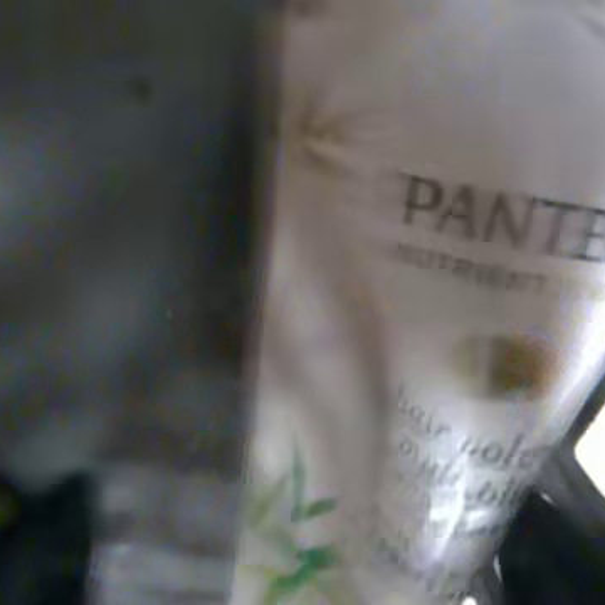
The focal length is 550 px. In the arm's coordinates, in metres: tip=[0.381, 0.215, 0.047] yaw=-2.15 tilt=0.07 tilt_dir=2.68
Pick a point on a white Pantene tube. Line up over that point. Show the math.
White Pantene tube: at (459, 303)
Spot straight below the gripper: (288, 401)
Gap right in the picture ~ 0.026 m
Gap up in the picture ~ 0.037 m
Picture right, in the arm's axes = (cos(yaw), sin(yaw)) = (cos(-2.15), sin(-2.15)) = (-0.547, -0.837)
Picture up, in the arm's axes = (-sin(yaw), cos(yaw)) = (0.837, -0.547)
Move = gap right * picture right + gap up * picture up = 0.026 * (-0.547, -0.837) + 0.037 * (0.837, -0.547) = (0.017, -0.042) m
New position = tip + move = (0.381, 0.215) + (0.017, -0.042) = (0.398, 0.173) m
Distance to move = sqrt(0.017**2 + (-0.042)**2) = 0.045 m
Lined up before the move (within 0.02 m)? 0.045 >= 0.02, so no
